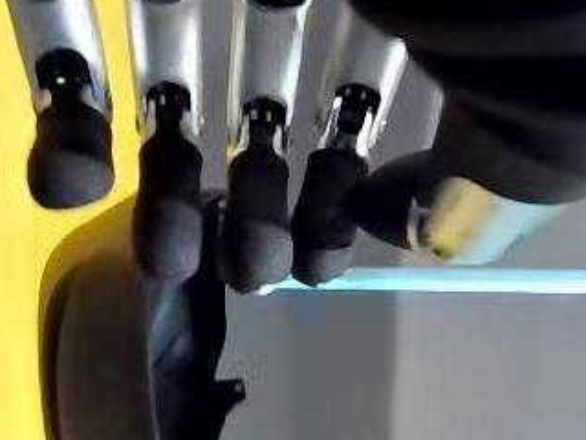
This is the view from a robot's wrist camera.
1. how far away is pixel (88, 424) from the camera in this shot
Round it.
Its depth is about 23 centimeters.
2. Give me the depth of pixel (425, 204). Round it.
Its depth is about 10 centimeters.
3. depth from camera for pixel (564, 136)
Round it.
It's 7 centimeters away.
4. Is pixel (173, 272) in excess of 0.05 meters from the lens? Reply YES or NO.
YES
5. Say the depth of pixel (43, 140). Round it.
About 11 centimeters from the camera.
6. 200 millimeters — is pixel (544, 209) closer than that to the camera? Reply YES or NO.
YES
